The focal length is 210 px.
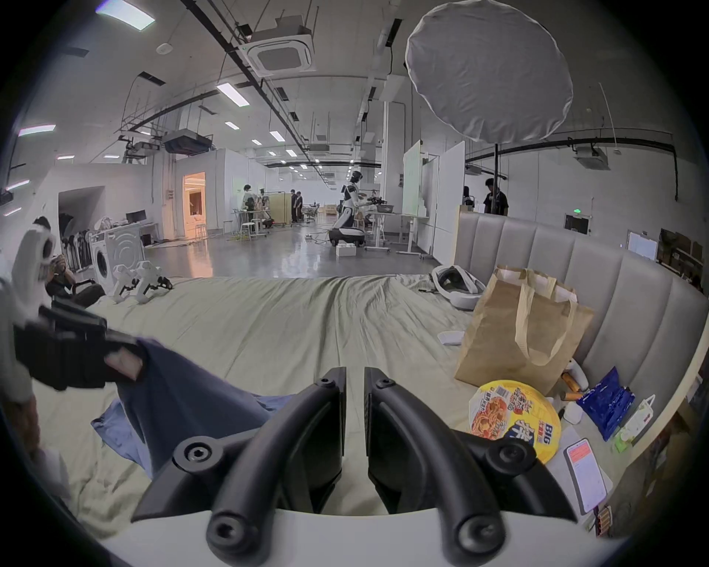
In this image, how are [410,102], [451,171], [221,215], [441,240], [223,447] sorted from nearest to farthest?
[223,447] → [451,171] → [441,240] → [410,102] → [221,215]

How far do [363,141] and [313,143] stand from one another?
5.723ft

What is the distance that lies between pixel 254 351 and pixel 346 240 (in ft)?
12.01

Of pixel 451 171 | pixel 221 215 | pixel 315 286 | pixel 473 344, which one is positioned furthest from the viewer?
pixel 221 215

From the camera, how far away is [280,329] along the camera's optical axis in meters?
0.57

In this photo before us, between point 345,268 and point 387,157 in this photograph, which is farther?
point 387,157

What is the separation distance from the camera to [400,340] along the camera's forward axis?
0.54 m

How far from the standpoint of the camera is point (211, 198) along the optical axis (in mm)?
5504

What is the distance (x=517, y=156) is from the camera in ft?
16.34

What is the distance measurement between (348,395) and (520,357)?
1.104ft

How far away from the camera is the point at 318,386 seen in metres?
0.09

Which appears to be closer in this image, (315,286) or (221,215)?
(315,286)

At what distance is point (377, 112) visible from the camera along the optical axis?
5.12m

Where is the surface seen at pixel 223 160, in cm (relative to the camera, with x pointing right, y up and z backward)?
(-421.1, 395.8, -513.1)

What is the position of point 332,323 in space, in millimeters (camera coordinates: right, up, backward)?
(-65, -116, -611)

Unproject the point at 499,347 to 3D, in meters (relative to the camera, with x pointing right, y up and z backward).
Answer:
(0.265, -0.116, -0.315)

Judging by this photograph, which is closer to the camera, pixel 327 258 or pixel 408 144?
pixel 327 258

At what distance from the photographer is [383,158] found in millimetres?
5138

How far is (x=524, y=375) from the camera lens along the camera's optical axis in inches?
11.62

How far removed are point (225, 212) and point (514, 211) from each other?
979.8cm

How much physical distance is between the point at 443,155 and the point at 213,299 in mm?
3422

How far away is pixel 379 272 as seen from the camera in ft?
9.00

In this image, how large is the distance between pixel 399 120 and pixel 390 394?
666.2 centimetres
